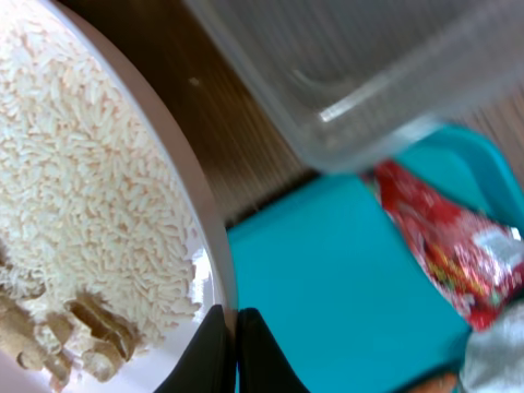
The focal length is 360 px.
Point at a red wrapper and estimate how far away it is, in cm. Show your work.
Pixel: (475, 260)
Endpoints: (377, 167), (511, 295)
Apparent size = sqrt((511 - 377)^2 + (295 - 167)^2) = 185 px
Actual size ≈ 13.1 cm
Distance = focal length * actual size / apparent size = 360 * 13.1 / 185 = 25.5 cm
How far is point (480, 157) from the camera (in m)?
0.225
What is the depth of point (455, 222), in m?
0.235
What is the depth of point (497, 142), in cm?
22.8
